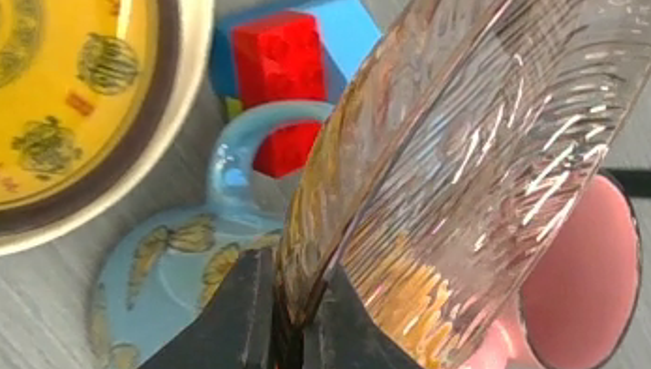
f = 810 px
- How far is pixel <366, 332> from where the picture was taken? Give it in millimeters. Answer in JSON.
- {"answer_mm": 104}
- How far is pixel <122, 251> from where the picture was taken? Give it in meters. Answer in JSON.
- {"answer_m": 0.314}
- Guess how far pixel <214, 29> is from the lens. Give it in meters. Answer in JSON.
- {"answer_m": 0.340}
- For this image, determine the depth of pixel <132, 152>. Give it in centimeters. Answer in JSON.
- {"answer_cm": 30.6}
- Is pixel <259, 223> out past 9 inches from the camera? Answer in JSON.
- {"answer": true}
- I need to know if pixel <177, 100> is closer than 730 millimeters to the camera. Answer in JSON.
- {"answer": true}
